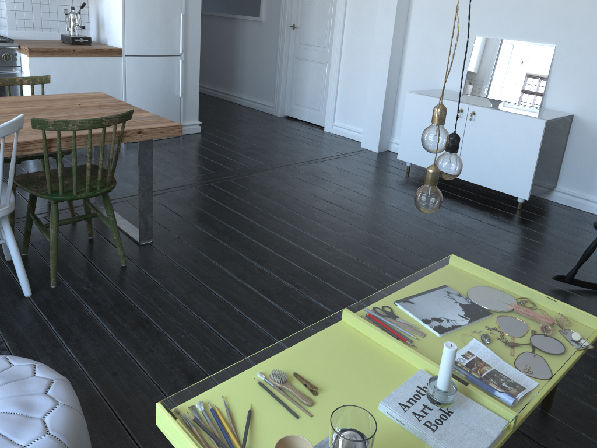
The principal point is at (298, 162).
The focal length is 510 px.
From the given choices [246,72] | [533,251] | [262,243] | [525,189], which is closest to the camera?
[262,243]

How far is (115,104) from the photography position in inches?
121

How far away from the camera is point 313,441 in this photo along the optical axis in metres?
9.24

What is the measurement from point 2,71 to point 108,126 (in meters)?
2.16

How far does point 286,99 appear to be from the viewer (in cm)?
653

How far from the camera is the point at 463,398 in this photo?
9344mm

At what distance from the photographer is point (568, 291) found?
2.80 metres

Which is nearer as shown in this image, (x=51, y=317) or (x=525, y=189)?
(x=51, y=317)

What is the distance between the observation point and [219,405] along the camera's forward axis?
884cm

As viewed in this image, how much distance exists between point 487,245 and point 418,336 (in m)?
6.44

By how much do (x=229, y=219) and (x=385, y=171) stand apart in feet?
5.94

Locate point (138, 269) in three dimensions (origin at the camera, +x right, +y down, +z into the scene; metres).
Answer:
(-0.83, 0.55, 2.65)

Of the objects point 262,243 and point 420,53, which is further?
point 420,53

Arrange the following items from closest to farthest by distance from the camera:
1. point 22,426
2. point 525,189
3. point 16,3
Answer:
1. point 22,426
2. point 525,189
3. point 16,3

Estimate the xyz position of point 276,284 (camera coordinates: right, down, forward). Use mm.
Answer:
(-112, 620, 2620)

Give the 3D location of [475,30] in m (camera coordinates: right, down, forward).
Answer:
(1.56, -1.17, 4.53)

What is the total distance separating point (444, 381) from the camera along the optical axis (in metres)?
1.32

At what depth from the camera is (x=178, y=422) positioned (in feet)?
28.5

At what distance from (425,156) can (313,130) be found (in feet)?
6.06

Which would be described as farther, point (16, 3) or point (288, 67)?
point (288, 67)

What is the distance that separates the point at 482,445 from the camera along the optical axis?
9296 millimetres

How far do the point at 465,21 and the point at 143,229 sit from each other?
11.0ft

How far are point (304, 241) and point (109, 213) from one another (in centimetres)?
115
